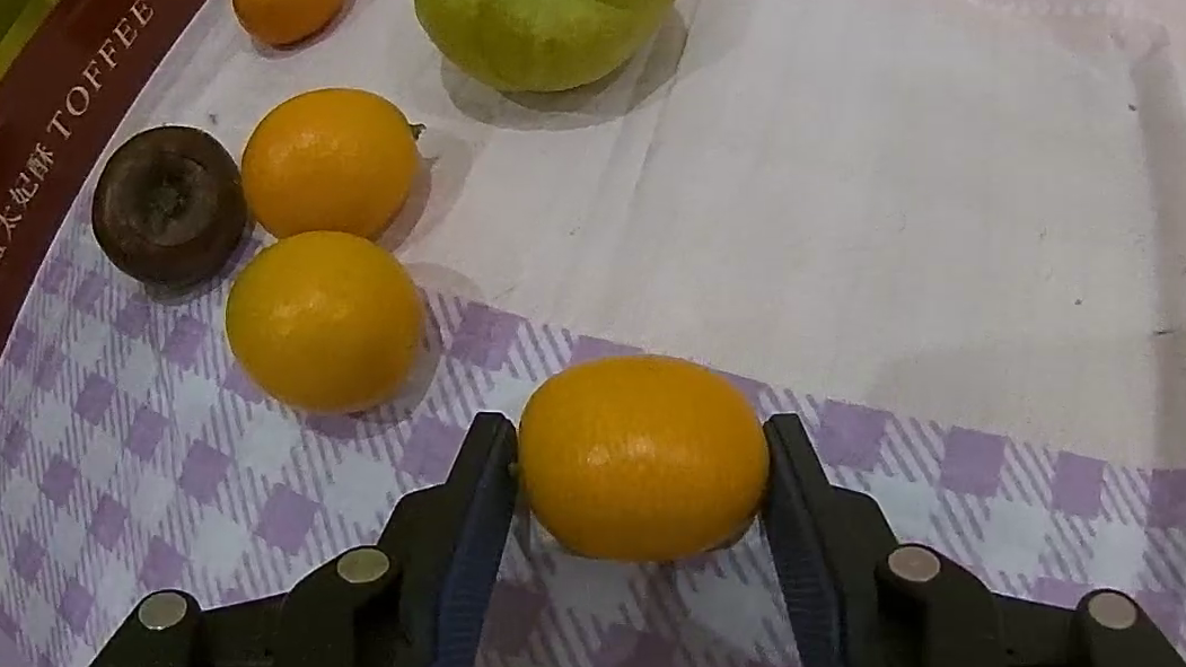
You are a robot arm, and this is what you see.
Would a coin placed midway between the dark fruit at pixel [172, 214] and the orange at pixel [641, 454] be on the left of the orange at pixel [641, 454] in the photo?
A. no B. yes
B
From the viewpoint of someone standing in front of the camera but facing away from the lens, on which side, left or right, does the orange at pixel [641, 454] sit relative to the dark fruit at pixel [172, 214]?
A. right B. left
A
